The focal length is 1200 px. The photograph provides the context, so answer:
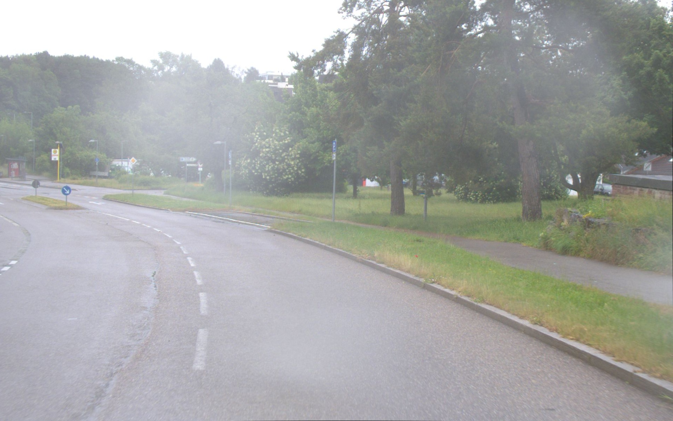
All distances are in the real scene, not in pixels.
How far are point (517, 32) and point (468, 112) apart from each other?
6.19 meters

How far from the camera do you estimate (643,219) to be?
23366 mm

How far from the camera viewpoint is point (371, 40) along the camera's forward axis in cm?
4991

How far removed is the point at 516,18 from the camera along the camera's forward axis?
38897 millimetres

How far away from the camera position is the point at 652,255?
2138 centimetres

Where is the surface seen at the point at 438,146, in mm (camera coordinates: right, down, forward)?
(3509, -1996, 40534)

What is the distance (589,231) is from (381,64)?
24.9 meters

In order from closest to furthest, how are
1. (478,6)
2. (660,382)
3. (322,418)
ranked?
(322,418) < (660,382) < (478,6)

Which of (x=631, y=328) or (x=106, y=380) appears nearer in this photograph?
(x=106, y=380)

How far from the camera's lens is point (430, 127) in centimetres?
3900

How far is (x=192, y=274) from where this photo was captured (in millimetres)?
21044

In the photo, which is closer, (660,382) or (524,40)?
(660,382)

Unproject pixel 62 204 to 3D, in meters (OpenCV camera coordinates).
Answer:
(-16.44, -0.14, 72.72)

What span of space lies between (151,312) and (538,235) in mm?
17926

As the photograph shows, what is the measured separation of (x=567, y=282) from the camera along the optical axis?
58.6ft

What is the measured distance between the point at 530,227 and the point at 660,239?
36.2ft

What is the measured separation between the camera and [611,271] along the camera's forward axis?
20.9 metres

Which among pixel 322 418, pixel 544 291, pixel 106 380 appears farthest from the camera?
pixel 544 291

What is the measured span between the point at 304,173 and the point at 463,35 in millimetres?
35747

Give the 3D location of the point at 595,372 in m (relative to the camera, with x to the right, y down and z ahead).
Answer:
(2.20, 1.39, 10.12)

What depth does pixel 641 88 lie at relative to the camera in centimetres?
4685

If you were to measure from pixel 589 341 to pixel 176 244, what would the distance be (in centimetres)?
2102

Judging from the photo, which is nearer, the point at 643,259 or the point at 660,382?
the point at 660,382
